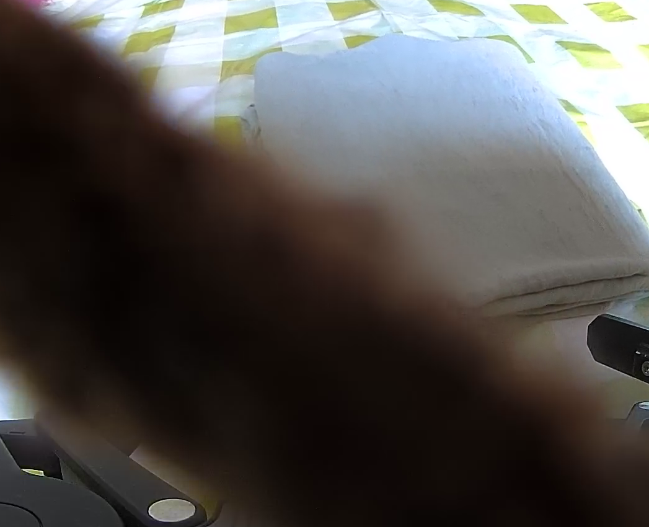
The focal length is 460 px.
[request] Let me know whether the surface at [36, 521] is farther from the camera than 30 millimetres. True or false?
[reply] True.
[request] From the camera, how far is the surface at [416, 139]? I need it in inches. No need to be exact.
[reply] ~10 inches.
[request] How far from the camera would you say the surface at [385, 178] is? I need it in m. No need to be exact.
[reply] ~0.22 metres.
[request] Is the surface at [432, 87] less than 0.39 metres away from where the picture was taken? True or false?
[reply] True.
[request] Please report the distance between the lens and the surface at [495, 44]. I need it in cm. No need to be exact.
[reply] ~31 centimetres.
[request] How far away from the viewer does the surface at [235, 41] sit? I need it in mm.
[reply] ~399 millimetres.
